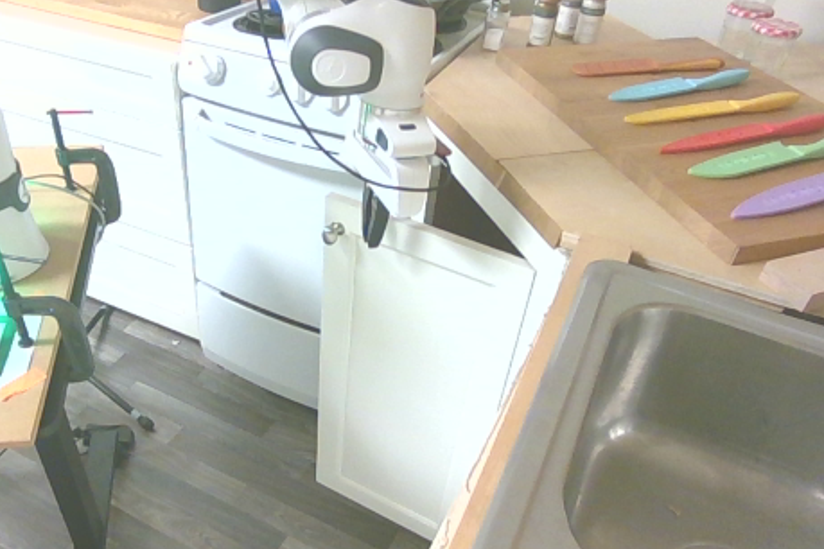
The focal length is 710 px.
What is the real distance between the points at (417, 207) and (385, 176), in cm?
6.1
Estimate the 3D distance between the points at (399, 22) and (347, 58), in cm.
7.3
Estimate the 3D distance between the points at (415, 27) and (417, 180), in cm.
17.8
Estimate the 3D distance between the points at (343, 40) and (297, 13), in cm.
11.3
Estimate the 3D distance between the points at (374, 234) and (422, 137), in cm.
18.8
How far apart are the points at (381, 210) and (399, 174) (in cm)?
12.2
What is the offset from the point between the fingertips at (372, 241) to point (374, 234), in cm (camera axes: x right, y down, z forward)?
0.1, -0.9, -2.0
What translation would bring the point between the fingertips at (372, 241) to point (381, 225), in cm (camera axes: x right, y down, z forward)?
1.1, -2.1, -2.9
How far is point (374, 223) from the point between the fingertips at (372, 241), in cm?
4.3
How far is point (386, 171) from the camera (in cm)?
91.1
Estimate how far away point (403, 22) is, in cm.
81.4
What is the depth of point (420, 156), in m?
0.876
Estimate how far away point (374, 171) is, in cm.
94.5
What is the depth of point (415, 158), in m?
0.872
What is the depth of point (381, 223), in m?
0.998
